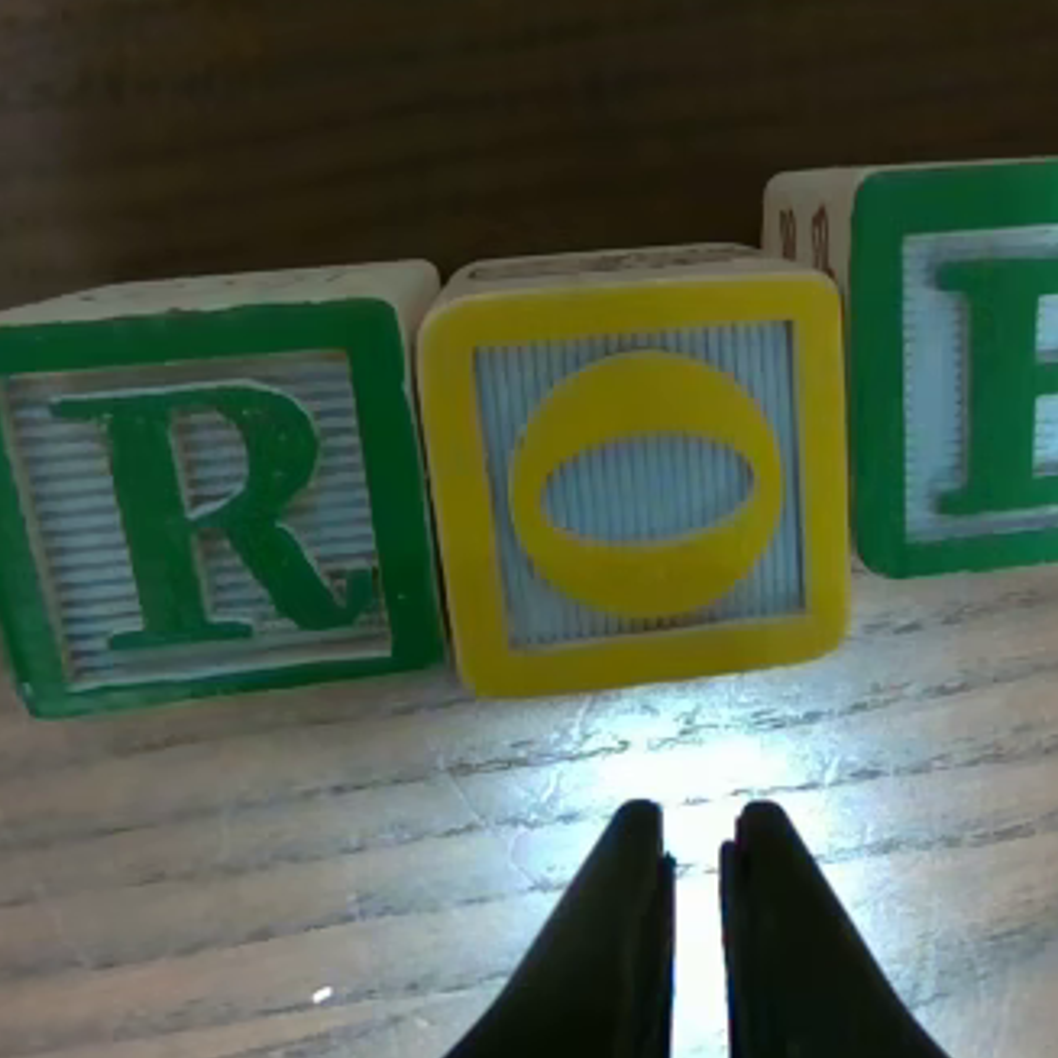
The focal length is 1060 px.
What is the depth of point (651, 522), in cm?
7.6
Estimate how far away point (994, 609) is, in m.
0.117
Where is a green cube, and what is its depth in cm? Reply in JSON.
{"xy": [1040, 276], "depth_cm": 7.5}
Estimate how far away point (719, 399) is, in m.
0.074
